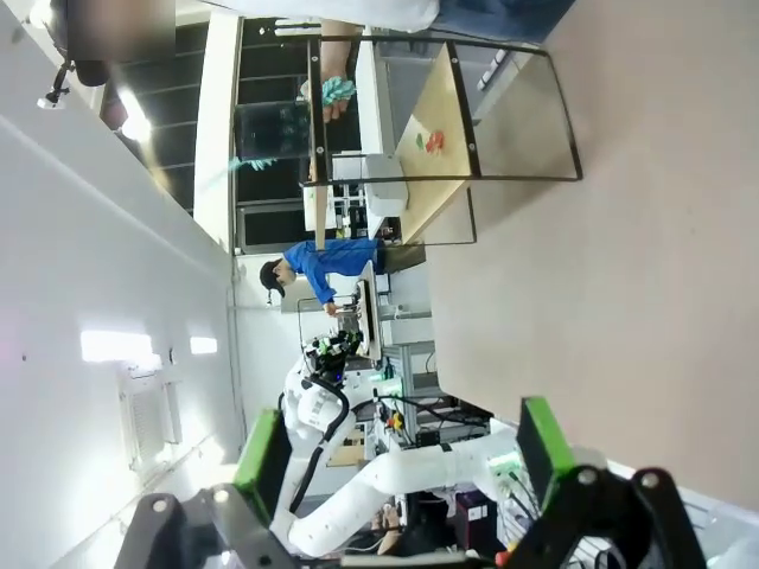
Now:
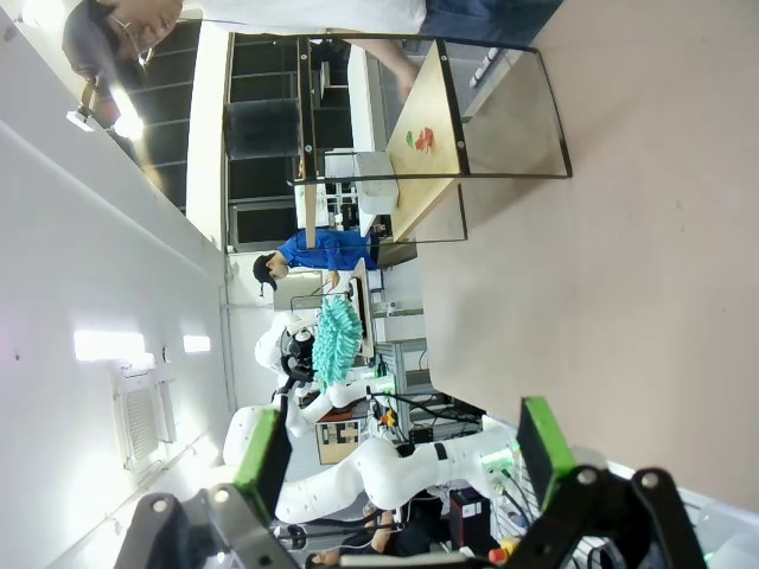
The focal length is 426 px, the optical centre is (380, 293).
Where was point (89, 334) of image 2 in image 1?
[95, 335]
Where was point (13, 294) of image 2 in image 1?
[20, 294]
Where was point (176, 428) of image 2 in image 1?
[182, 429]
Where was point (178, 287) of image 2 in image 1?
[185, 289]
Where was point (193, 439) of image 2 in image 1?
[199, 440]
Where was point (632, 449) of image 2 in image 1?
[641, 452]
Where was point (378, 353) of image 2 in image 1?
[386, 356]
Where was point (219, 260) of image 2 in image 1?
[227, 262]
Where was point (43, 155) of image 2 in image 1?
[50, 156]
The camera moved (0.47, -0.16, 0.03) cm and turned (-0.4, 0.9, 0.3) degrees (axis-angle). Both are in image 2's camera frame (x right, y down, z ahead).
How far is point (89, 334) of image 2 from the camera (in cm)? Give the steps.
In image 1: (95, 335)
Lens distortion: too large to triangulate
Depth: about 219.6 cm
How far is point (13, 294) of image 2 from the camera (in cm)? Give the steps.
In image 1: (20, 294)
Lens distortion: too large to triangulate
Depth: about 146.3 cm
